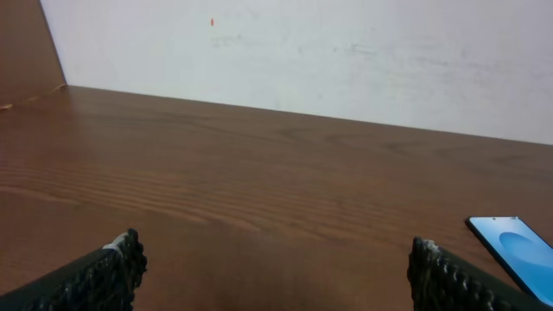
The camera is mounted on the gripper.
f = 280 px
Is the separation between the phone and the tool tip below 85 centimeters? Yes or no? Yes
